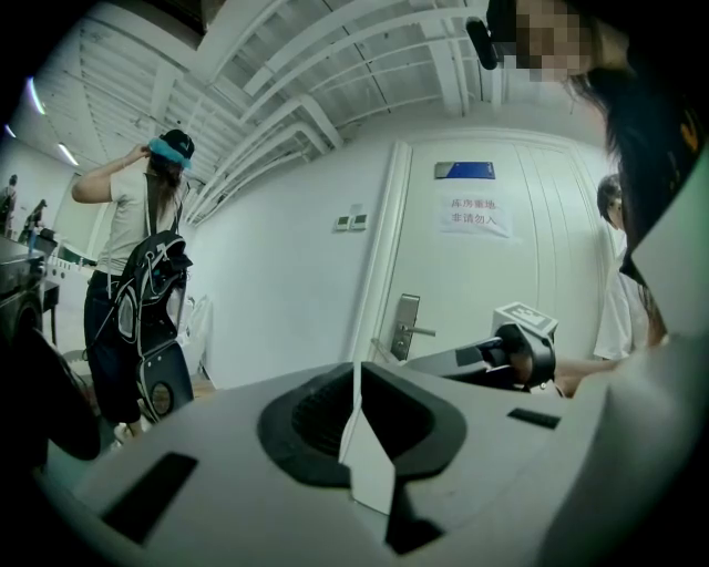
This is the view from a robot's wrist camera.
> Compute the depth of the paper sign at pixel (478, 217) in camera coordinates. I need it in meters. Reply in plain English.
In this image, the depth of the paper sign at pixel (478, 217) is roughly 0.567m.
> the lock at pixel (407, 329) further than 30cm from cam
Yes.
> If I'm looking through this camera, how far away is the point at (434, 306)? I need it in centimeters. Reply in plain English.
In camera coordinates, the point at (434, 306) has a depth of 59.0cm.
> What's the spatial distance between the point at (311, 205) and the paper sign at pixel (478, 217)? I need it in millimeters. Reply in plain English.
In the real scene, the point at (311, 205) and the paper sign at pixel (478, 217) are separated by 1012mm, point to point.
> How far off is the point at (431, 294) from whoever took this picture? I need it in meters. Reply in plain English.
From the lens, the point at (431, 294) is about 0.606m away.
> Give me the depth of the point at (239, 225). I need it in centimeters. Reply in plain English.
The distance from the camera to the point at (239, 225) is 179.3cm.
